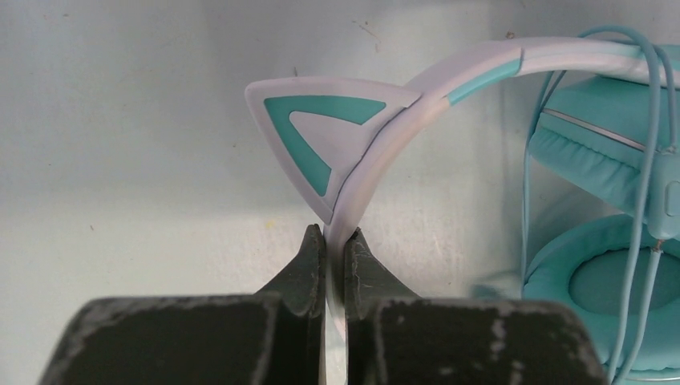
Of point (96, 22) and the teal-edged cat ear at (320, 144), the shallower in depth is the teal-edged cat ear at (320, 144).
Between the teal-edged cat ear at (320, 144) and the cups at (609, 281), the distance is 157 mm.
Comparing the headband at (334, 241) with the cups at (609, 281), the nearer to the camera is the headband.
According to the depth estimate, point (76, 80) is 155 mm from the camera.
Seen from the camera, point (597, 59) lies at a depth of 103 mm.
